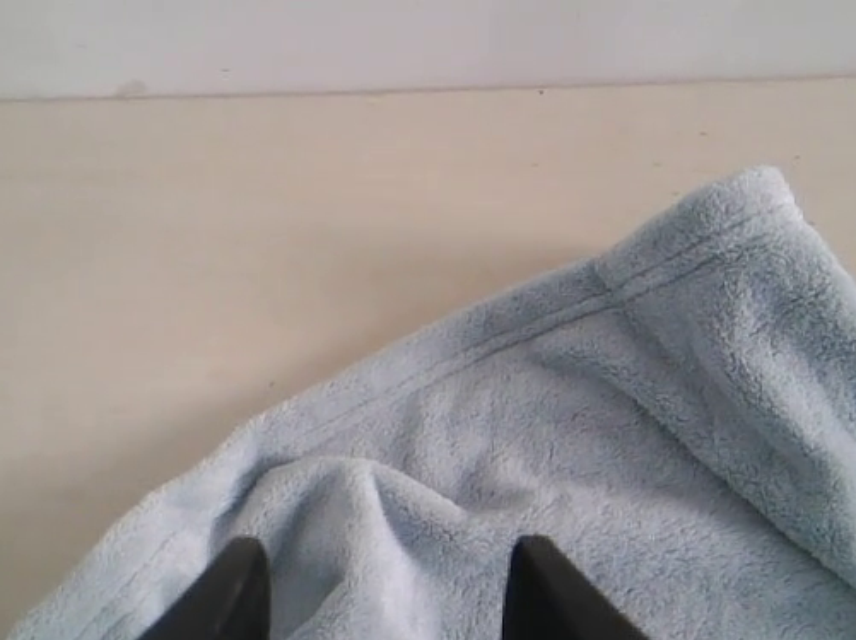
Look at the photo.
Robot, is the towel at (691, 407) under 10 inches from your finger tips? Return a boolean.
true

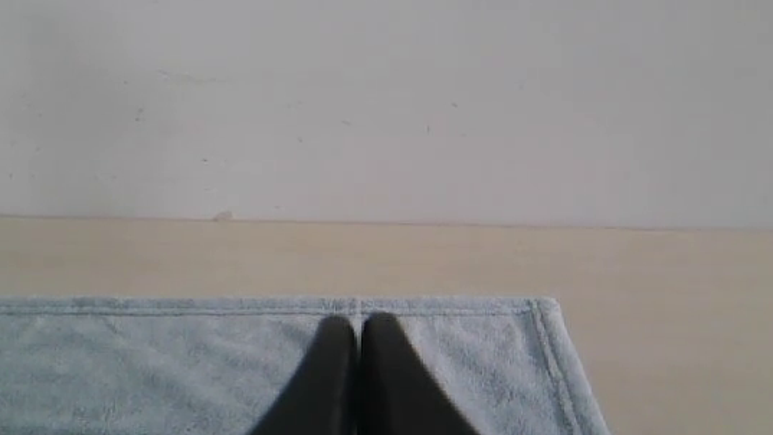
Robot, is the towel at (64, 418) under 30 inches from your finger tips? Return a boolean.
true

